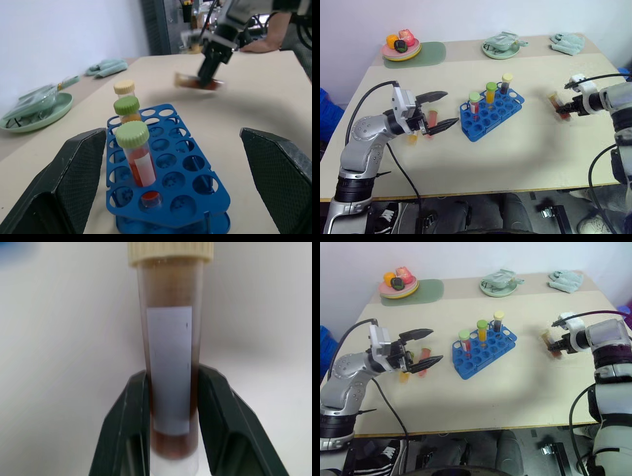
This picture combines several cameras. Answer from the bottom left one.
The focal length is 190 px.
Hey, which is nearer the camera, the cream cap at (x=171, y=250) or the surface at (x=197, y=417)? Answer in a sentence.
Of the surface at (x=197, y=417) and the cream cap at (x=171, y=250), the one nearer the lens is the cream cap at (x=171, y=250).
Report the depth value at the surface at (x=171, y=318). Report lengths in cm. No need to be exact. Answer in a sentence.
The surface at (x=171, y=318) has a depth from the camera of 7 centimetres.
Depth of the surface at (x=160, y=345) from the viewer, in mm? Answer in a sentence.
In this image, the depth of the surface at (x=160, y=345) is roughly 72 millimetres.
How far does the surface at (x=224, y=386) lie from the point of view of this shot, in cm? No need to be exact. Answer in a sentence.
Relative to the camera, the surface at (x=224, y=386) sits at a depth of 7 centimetres.
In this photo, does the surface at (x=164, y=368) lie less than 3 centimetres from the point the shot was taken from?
no
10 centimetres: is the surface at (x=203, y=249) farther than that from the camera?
no
